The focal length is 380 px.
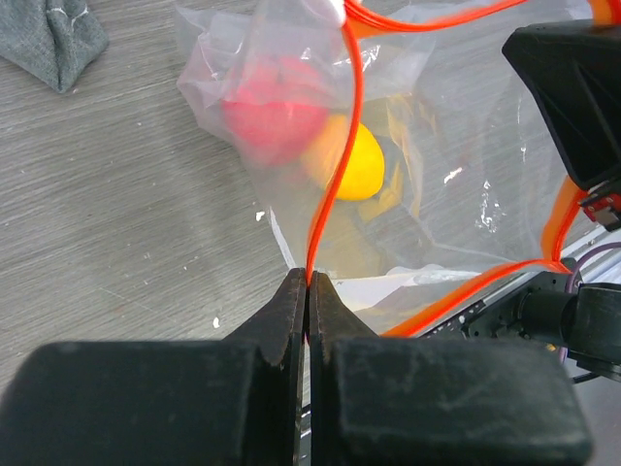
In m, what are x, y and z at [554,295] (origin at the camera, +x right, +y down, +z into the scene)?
(0.280, 0.070, 0.434)

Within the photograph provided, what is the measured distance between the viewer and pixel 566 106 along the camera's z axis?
0.169 m

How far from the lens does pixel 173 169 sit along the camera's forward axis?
0.336 meters

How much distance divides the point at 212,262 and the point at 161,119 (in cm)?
13.4

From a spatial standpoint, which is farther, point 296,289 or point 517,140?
point 517,140

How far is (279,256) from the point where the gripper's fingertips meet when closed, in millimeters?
221

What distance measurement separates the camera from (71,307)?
0.306 meters

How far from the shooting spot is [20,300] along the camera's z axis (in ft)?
0.965

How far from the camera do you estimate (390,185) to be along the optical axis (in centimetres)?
41.5

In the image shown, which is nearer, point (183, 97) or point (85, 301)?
point (85, 301)

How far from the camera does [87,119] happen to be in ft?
1.025

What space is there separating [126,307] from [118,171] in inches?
4.53

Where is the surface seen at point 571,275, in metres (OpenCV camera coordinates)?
(0.346, 0.054, 0.501)

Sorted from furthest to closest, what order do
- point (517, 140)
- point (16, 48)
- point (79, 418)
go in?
point (517, 140), point (16, 48), point (79, 418)

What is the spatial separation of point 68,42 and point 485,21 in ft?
1.487

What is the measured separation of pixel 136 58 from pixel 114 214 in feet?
0.445

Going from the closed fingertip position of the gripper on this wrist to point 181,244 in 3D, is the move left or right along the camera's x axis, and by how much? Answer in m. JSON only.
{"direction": "left", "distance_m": 0.112}

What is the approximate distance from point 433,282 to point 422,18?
30.2 cm

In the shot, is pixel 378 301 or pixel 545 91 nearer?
pixel 545 91

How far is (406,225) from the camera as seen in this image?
423 millimetres

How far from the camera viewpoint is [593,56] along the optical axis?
14.9 centimetres

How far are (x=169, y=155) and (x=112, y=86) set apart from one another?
0.072 m

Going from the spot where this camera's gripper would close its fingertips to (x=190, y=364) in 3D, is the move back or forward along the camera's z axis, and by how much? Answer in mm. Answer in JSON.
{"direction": "back", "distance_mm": 116}

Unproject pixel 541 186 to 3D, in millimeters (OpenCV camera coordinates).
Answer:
(300, -62, 490)

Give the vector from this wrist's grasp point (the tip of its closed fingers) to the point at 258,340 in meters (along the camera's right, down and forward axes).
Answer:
(-0.009, 0.005, -0.069)

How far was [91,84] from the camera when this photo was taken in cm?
31.4

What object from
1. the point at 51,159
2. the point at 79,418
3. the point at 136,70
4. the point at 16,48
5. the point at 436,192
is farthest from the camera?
the point at 436,192
